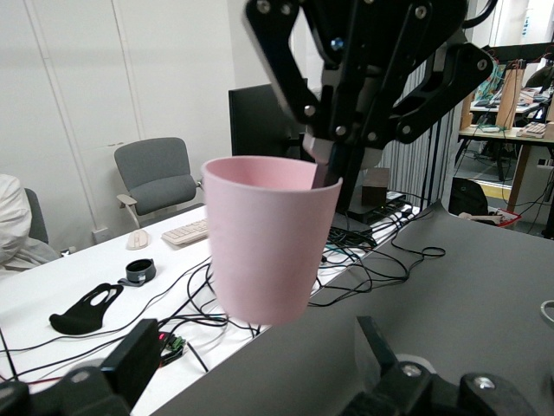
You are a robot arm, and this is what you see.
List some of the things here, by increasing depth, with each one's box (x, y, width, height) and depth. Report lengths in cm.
black face mask: [49, 283, 75, 52], 75.3 cm
black monitor: [229, 84, 83, 77], 78.3 cm
white computer mouse: [126, 229, 23, 21], 109.0 cm
white keyboard: [162, 219, 46, 26], 110.9 cm
brown box: [362, 168, 28, 38], 114.2 cm
gray office chair: [114, 137, 89, 91], 209.1 cm

